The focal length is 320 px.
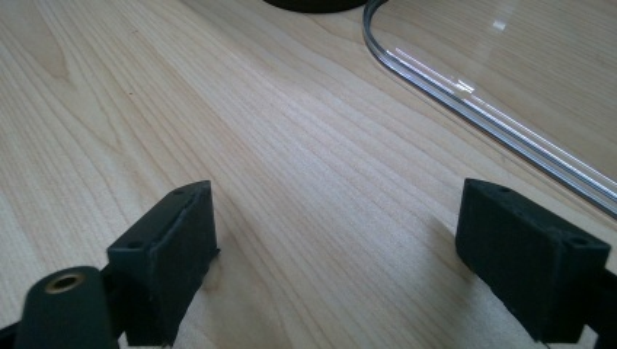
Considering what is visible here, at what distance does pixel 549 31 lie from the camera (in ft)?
0.508

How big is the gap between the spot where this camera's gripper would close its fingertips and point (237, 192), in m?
0.034

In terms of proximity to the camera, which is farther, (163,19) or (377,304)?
(163,19)

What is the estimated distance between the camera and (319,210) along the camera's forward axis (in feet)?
0.360

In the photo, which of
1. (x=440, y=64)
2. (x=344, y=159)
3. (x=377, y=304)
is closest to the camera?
(x=377, y=304)

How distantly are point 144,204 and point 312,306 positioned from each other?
0.067 meters

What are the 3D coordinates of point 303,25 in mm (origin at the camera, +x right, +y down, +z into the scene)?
(-2, -74, 158)

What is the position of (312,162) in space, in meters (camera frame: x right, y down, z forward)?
(0.002, -0.005, 0.119)

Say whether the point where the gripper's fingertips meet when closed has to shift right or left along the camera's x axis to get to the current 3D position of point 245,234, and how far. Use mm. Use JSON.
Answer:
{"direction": "left", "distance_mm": 30}

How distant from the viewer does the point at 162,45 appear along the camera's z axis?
15.1 cm

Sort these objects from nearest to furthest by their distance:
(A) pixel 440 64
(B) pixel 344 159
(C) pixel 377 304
(C) pixel 377 304 < (B) pixel 344 159 < (A) pixel 440 64

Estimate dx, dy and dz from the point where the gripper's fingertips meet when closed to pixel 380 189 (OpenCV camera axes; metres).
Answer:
(0.017, -0.001, 0.001)

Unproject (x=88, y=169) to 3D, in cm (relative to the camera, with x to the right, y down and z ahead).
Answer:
(-8.2, -0.2, 11.8)

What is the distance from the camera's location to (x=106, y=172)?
11.7cm

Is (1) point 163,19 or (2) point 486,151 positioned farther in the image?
(1) point 163,19

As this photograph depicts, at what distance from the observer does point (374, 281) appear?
0.098 meters

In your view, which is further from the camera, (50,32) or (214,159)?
(50,32)

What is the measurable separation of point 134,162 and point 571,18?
0.216 metres

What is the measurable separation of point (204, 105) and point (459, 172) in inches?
4.12

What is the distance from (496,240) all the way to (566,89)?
107 mm

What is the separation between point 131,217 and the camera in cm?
10.8

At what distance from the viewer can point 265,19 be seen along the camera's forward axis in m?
0.160

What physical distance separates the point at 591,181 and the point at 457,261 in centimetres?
6.1

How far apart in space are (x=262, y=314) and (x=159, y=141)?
7.7 centimetres

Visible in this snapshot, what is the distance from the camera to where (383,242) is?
0.104m

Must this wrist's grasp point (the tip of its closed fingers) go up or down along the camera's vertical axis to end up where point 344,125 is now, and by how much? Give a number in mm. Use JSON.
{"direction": "up", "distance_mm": 26}

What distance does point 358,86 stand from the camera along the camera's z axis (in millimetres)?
138
